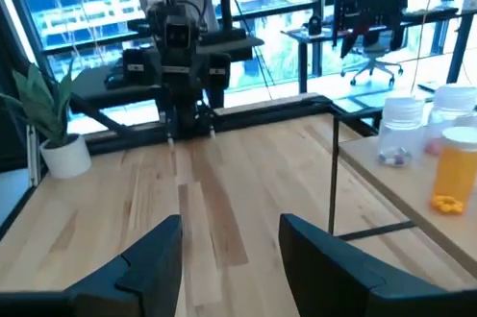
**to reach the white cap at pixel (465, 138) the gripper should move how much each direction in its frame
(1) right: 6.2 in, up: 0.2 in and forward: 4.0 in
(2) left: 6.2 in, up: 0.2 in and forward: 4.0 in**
(1)

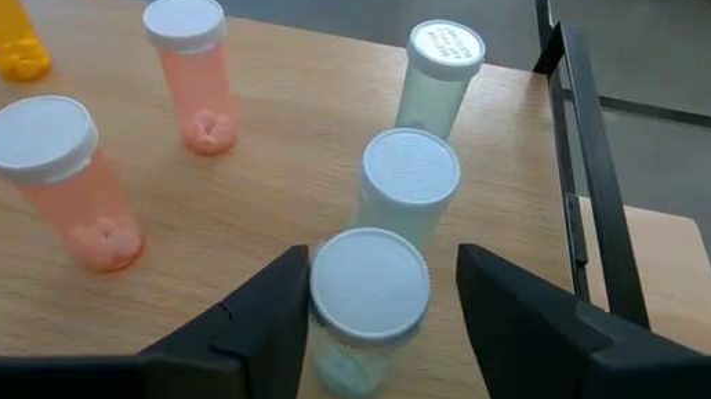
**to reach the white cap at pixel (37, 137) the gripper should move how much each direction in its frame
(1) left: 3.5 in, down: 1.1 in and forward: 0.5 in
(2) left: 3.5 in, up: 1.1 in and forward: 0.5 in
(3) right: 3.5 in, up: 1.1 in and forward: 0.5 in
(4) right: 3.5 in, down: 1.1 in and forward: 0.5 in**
(2)

